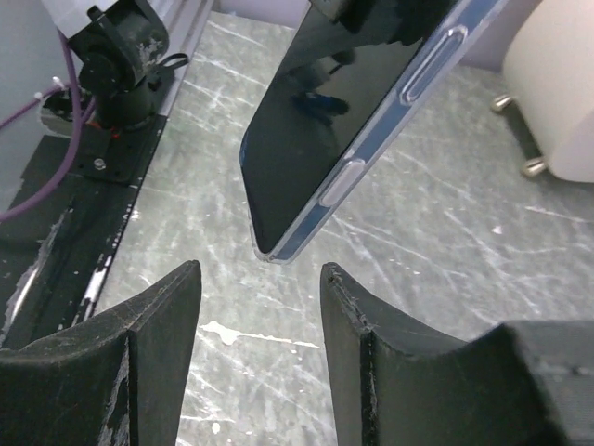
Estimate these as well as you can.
point <545, 133> farther than point <420, 19> by: 0.414 m
distance from camera to point <118, 205>: 0.430 m
point <159, 81>/point <103, 357> farther from lens: point <159, 81>
viewer distance to point <144, 258>: 0.407 m
point <313, 184> distance to camera: 0.129 m
direct distance point <420, 19>–point <144, 258>: 0.371 m
